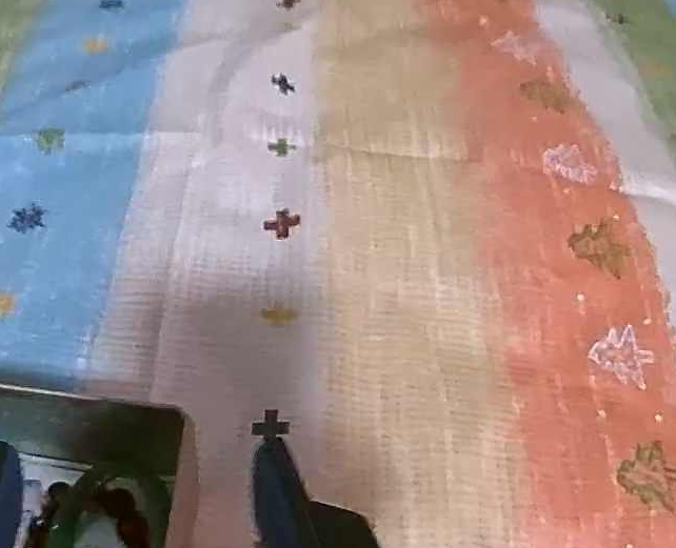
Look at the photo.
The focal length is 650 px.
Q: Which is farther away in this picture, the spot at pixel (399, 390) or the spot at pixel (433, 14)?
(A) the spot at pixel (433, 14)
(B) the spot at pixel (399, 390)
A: (A)
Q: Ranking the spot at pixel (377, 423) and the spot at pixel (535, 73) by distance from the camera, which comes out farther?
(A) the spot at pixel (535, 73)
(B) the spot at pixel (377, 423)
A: (A)
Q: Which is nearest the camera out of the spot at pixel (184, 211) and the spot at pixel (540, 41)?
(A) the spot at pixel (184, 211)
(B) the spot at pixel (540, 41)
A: (A)
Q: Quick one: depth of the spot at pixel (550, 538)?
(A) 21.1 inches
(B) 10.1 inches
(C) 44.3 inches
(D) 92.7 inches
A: (B)
